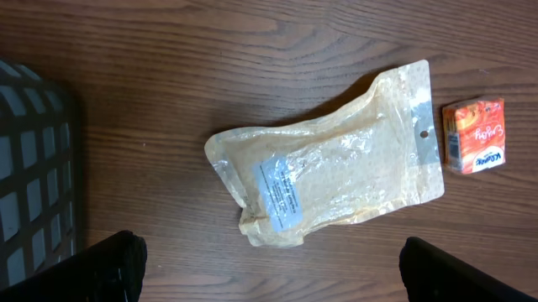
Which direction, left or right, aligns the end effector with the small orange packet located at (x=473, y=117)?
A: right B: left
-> A
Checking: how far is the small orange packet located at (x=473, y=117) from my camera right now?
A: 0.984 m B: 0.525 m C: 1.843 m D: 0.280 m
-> D
